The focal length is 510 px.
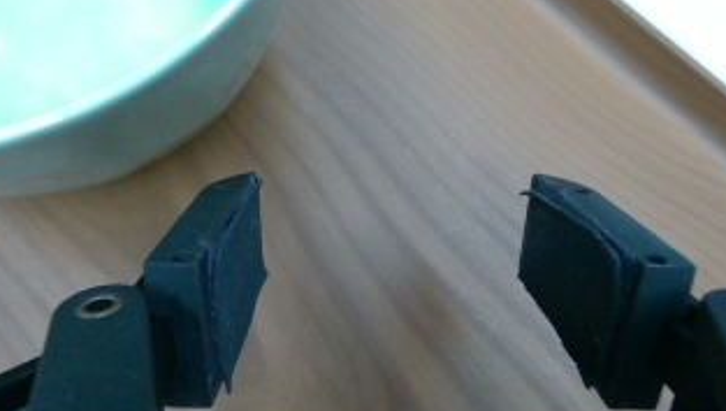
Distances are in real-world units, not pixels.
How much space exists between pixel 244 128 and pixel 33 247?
0.060m

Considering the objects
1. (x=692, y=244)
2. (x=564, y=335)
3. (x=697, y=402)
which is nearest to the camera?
(x=697, y=402)

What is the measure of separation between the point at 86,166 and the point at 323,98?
0.067 meters

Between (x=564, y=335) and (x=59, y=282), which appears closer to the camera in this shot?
(x=564, y=335)

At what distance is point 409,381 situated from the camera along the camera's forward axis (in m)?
0.123

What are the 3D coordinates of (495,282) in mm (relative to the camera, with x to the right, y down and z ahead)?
(34, 20, 132)

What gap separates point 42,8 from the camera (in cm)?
13.7

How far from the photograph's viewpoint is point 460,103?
146mm

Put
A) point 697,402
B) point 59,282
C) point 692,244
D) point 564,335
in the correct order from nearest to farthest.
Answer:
point 697,402
point 564,335
point 59,282
point 692,244

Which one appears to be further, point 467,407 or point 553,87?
point 553,87

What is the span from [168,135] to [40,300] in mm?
59

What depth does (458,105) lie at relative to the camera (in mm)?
146

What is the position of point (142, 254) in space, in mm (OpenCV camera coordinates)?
(-55, 12, 124)

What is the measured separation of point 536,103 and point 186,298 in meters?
0.118

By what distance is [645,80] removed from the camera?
15.3cm

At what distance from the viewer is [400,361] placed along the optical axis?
124mm

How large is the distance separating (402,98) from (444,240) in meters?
0.042

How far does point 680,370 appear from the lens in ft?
0.224

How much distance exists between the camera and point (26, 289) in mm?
118

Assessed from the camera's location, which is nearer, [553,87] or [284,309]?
[284,309]

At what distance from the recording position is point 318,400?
119mm

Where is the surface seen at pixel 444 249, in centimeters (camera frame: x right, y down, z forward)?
(2.1, 1.1, 13.3)

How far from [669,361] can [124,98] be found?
0.085 meters
